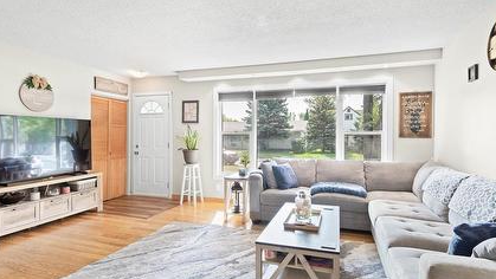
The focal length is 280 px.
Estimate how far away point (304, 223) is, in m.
2.244
